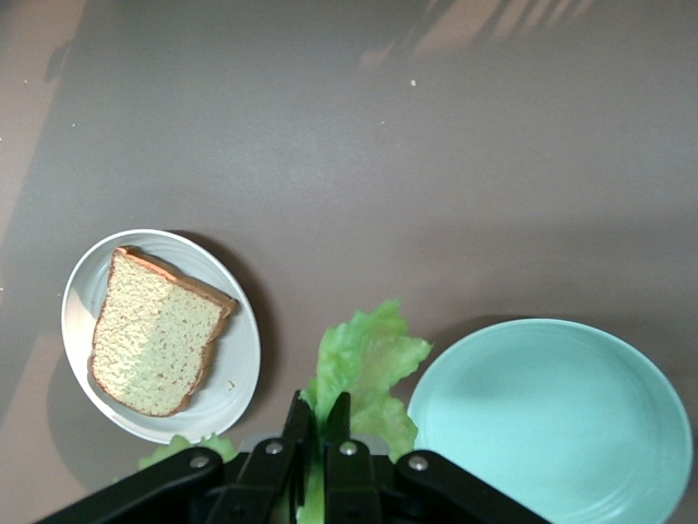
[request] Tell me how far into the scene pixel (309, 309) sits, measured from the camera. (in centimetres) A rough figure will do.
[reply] 36
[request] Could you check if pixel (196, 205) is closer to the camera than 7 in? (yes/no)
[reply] no
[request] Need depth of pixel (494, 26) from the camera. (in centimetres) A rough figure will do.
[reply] 30
